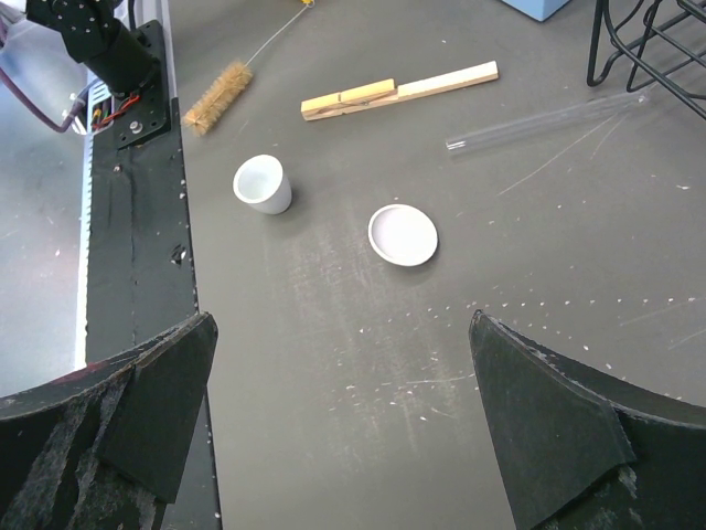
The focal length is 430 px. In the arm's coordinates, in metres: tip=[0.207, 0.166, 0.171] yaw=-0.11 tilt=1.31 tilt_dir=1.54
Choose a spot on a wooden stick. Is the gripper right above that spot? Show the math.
Wooden stick: pixel (376, 94)
Where the gripper would land: (413, 393)
Gap right in the picture ~ -0.015 m
Gap up in the picture ~ 0.255 m
Picture right, in the arm's axes = (cos(yaw), sin(yaw)) = (cos(-0.11), sin(-0.11)) = (0.994, -0.110)
Picture up, in the arm's axes = (-sin(yaw), cos(yaw)) = (0.110, 0.994)
Move = gap right * picture right + gap up * picture up = -0.015 * (0.994, -0.110) + 0.255 * (0.110, 0.994) = (0.013, 0.255) m
Goal = tip + move = (0.207, 0.166) + (0.013, 0.255) = (0.220, 0.421) m
Distance to move = sqrt(0.013**2 + 0.255**2) = 0.255 m
Lined up (within 0.02 m)? 0.255 >= 0.02, so no
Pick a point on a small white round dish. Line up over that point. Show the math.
Small white round dish: pixel (403, 236)
Where the gripper would land: (413, 393)
Gap right in the picture ~ 0.000 m
Gap up in the picture ~ 0.114 m
Picture right, in the arm's axes = (cos(yaw), sin(yaw)) = (cos(-0.11), sin(-0.11)) = (0.994, -0.110)
Picture up, in the arm's axes = (-sin(yaw), cos(yaw)) = (0.110, 0.994)
Move = gap right * picture right + gap up * picture up = 0.000 * (0.994, -0.110) + 0.114 * (0.110, 0.994) = (0.013, 0.113) m
Goal = tip + move = (0.207, 0.166) + (0.013, 0.113) = (0.220, 0.279) m
Distance to move = sqrt(0.013**2 + 0.113**2) = 0.114 m
Lined up already (within 0.02 m)? 0.114 >= 0.02, so no
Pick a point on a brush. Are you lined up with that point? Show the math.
Brush: pixel (204, 115)
Where the gripper would land: (413, 393)
Gap right in the picture ~ -0.196 m
Gap up in the picture ~ 0.281 m
Picture right, in the arm's axes = (cos(yaw), sin(yaw)) = (cos(-0.11), sin(-0.11)) = (0.994, -0.110)
Picture up, in the arm's axes = (-sin(yaw), cos(yaw)) = (0.110, 0.994)
Move = gap right * picture right + gap up * picture up = -0.196 * (0.994, -0.110) + 0.281 * (0.110, 0.994) = (-0.164, 0.301) m
Goal = tip + move = (0.207, 0.166) + (-0.164, 0.301) = (0.043, 0.467) m
Distance to move = sqrt((-0.164)**2 + 0.301**2) = 0.343 m
Lined up (within 0.02 m)? 0.343 >= 0.02, so no
